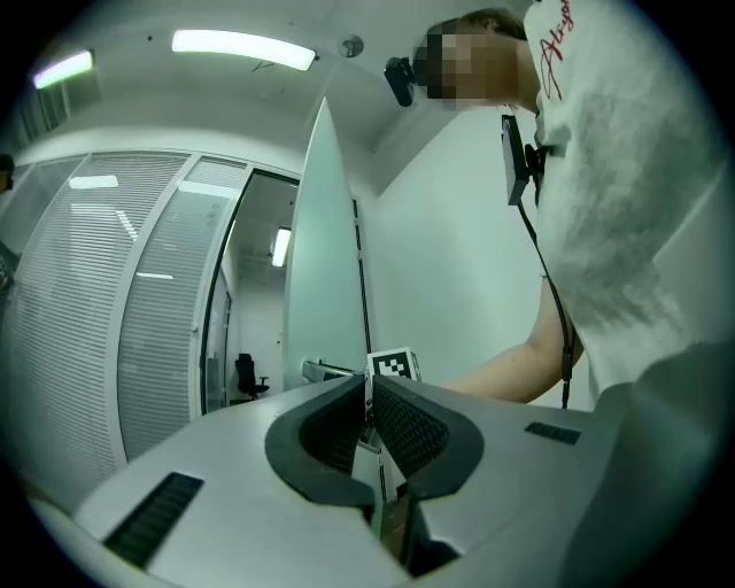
Depth-wise, of the metal handle bar at <323, 371> and point <419, 241>, the nearer is the metal handle bar at <323, 371>.
Along the camera's viewing axis, point <399, 339> is 111cm out.
The picture puts point <256, 314> at a depth of 348cm.
